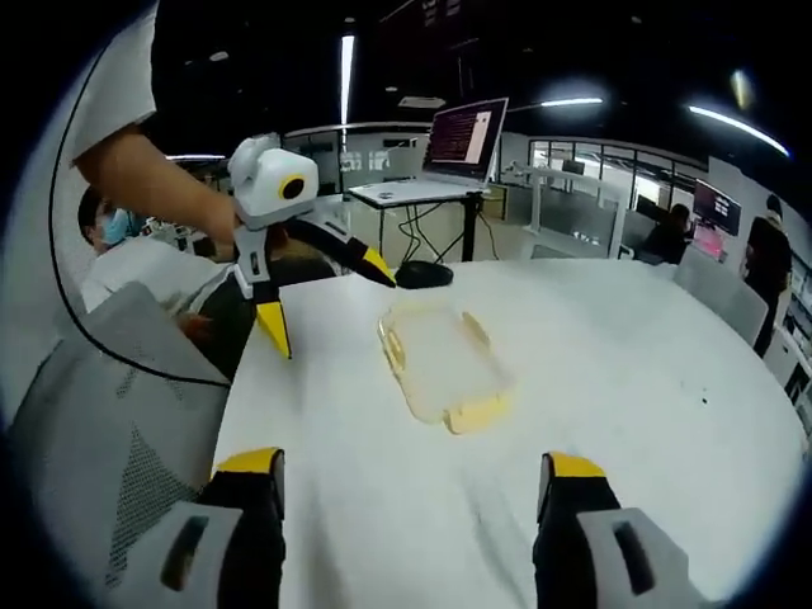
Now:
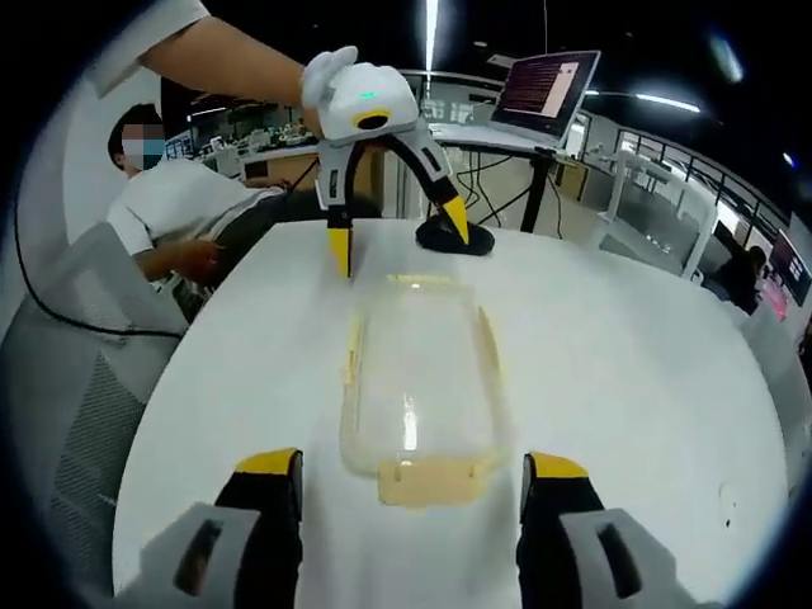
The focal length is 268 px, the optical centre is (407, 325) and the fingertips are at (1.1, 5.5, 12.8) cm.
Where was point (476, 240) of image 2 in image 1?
[436, 275]
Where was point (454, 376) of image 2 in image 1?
[460, 355]
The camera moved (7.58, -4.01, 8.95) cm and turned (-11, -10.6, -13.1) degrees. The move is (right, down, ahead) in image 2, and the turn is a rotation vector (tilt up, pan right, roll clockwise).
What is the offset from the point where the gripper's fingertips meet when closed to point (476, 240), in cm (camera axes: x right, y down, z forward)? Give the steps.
In image 1: (436, 275)
Lens distortion: too large to triangulate
Depth by eye ≈ 32.0 cm
Right of the camera ≈ 8.7 cm
Down from the camera ≈ -10.8 cm
Offset = (right, down, depth) − fingertips = (8.7, -10.8, 32.0) − (1.1, 5.5, 12.8) = (7.6, -16.3, 19.2) cm
Would the fingertips close on that exact spot? no
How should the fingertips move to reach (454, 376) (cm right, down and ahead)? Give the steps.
In image 1: (460, 355)
Lens distortion: small
Without the rotation = (460, 355) rotated by (11, 10.6, 13.1) degrees = (510, 322)
Shift in x = 510 − 454 = 56 px
Pixels from centre = 510 − 407 = 103 px
Depth = (focal length × move right − pixels from centre × move ahead) ÷ shift = (268 × 7.58 − 103 × 8.95) ÷ 56 = (2031.44 − 921.85) ÷ 56 = 1109.59 ÷ 56 = 19.8 cm
Right of the camera = (x − centre x) × depth ÷ focal length = (454 − 407) × 19.8 ÷ 268 = 3.5 cm
Down from the camera = (y − centre y) × depth ÷ focal length = (376 − 325) × 19.8 ÷ 268 = 3.8 cm
Offset = (right, down, depth) − fingertips = (3.5, 3.8, 19.8) − (1.1, 5.5, 12.8) = (2.4, -1.7, 7.0) cm
Would the fingertips close on that exact spot? no
